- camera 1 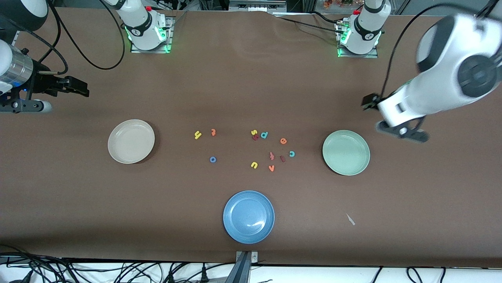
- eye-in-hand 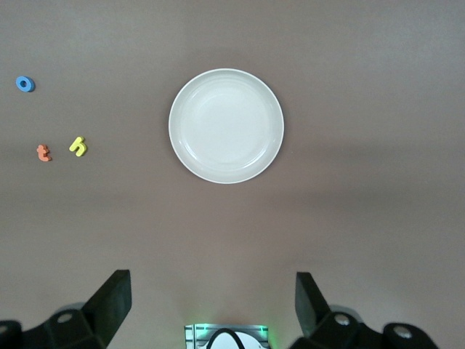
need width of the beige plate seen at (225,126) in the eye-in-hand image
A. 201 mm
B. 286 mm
A
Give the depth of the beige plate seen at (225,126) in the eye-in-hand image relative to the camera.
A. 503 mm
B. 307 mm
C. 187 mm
A
